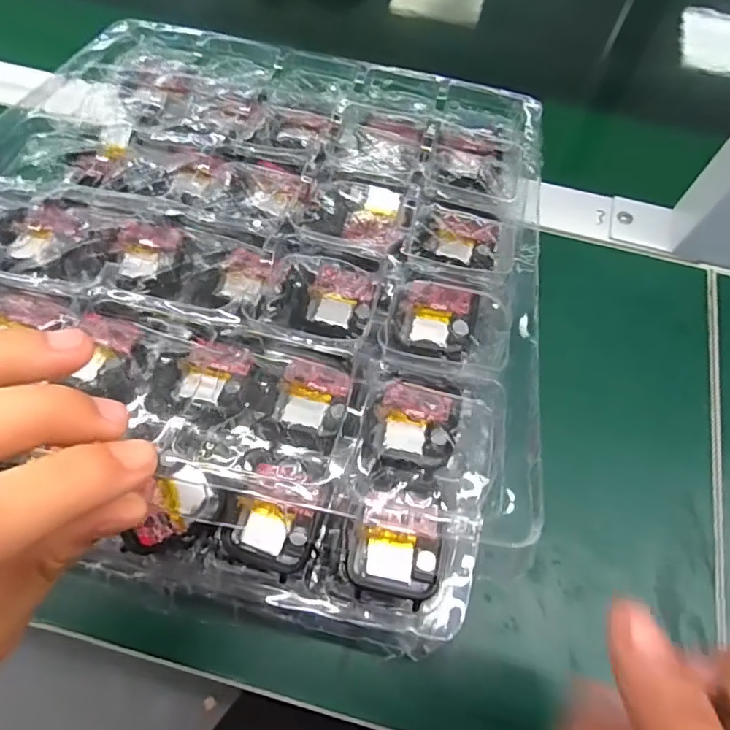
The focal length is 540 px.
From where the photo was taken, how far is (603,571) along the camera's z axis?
0.875 ft

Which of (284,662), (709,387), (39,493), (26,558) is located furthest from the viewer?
(709,387)

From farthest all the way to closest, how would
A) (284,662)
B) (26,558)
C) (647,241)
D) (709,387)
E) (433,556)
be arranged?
1. (647,241)
2. (709,387)
3. (284,662)
4. (433,556)
5. (26,558)

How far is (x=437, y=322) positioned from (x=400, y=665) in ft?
0.528

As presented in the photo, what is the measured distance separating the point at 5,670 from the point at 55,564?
93.8 centimetres

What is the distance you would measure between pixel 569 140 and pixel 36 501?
87.2 centimetres

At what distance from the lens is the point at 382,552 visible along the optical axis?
0.212m

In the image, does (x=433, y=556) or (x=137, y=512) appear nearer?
(x=137, y=512)

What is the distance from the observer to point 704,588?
0.861 ft

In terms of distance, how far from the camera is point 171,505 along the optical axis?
221 mm

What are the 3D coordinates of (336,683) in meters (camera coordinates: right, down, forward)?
(-0.013, 0.146, 0.246)

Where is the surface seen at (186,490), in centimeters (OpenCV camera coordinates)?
(-7.5, 5.3, 22.4)

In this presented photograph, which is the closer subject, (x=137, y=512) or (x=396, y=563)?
(x=137, y=512)

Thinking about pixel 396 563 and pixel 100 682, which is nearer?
pixel 396 563

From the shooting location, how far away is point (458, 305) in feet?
0.861

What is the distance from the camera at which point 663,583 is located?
10.42 inches

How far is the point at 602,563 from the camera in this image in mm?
270

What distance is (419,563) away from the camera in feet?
0.680

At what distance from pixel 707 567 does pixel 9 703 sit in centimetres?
99.2

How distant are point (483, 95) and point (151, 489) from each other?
28.1 centimetres

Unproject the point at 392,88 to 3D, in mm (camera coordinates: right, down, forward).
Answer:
(16, -165, 321)

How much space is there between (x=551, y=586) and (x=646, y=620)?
154 millimetres

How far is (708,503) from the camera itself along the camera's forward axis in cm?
28.2
